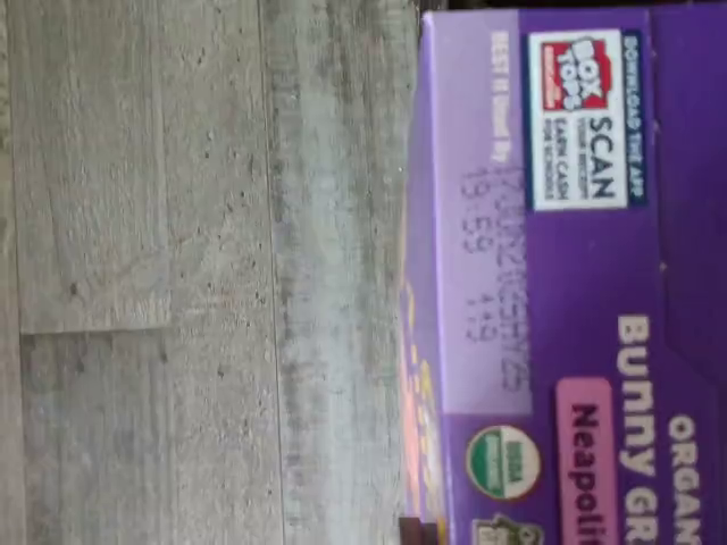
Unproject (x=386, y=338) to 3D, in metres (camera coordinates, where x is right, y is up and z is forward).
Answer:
(0.007, -0.029, 0.371)

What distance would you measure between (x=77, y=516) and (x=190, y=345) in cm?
11.1

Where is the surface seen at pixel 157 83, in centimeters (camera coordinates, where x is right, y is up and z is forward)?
(-11.9, 11.1, 37.8)

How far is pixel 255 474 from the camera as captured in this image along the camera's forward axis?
14.66 inches

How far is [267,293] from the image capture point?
374 millimetres

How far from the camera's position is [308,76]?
0.375 metres

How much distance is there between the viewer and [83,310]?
37.8cm

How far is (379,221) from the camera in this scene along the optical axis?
1.222ft

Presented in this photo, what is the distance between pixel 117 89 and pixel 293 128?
100mm

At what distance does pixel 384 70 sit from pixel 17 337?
249mm

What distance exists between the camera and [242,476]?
37.3cm

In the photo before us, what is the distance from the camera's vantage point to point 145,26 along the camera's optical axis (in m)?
0.379

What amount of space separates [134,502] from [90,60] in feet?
0.798

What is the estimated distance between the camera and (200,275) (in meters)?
0.376

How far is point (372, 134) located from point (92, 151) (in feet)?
0.506

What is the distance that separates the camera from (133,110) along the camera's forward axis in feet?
1.242

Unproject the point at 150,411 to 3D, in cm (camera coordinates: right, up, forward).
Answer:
(-12.1, -6.9, 37.5)

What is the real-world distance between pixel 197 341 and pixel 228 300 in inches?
1.11
